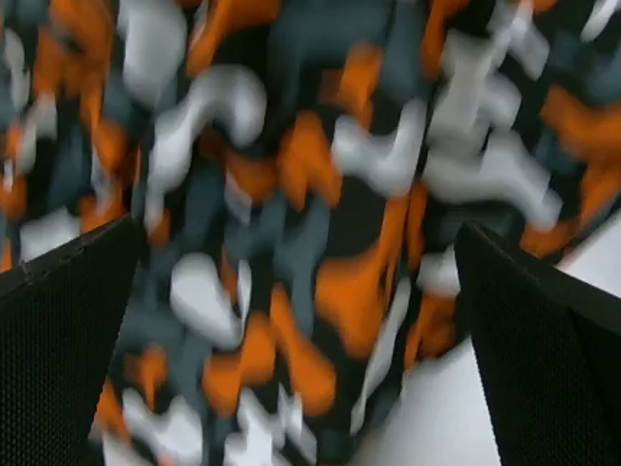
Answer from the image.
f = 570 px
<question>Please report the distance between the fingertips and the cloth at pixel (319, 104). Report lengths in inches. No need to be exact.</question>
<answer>4</answer>
